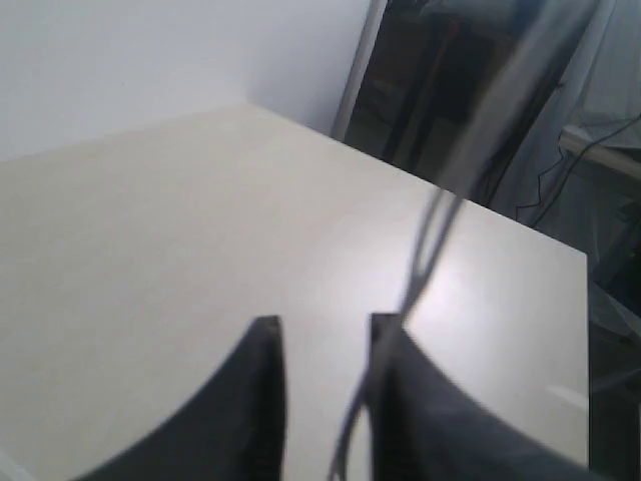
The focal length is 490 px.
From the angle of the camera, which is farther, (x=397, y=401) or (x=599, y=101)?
(x=599, y=101)

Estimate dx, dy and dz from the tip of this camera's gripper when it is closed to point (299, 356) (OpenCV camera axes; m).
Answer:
(-0.019, 0.097, 0.342)

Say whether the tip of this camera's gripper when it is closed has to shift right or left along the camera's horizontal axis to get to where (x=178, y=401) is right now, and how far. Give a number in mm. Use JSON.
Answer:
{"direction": "left", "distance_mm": 111}

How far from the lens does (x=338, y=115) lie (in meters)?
1.47

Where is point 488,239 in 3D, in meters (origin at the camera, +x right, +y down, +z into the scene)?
(0.267, 0.034, 0.777)

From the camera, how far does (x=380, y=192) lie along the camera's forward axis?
0.82 m

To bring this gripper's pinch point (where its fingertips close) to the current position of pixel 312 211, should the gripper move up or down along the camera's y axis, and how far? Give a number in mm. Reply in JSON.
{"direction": "up", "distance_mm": 41}

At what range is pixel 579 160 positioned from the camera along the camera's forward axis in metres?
1.75

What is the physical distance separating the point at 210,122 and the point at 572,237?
1.57 meters

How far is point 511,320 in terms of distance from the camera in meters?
0.60

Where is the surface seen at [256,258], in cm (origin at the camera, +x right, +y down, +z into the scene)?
(-7.1, 4.7, 57.3)

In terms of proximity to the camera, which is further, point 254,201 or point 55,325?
point 254,201

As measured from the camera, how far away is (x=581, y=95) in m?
1.86

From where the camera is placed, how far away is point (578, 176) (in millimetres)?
1825

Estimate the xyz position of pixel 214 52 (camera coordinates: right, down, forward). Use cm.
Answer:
(-17.0, -27.2, 81.5)

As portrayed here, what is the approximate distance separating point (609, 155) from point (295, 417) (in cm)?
164.3

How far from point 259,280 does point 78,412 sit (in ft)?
0.73

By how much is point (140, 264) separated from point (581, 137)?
1.66 m

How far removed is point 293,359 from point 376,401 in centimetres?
36.6

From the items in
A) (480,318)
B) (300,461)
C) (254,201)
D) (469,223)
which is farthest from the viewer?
(469,223)

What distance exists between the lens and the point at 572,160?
5.871 ft

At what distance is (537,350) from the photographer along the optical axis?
0.57m

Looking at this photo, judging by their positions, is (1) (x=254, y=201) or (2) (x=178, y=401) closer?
(2) (x=178, y=401)

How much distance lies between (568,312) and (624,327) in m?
1.37

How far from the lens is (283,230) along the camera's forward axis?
638 millimetres

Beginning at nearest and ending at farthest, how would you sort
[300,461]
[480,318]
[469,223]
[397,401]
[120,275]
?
[397,401]
[300,461]
[120,275]
[480,318]
[469,223]

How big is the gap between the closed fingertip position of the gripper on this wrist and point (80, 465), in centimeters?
29.3
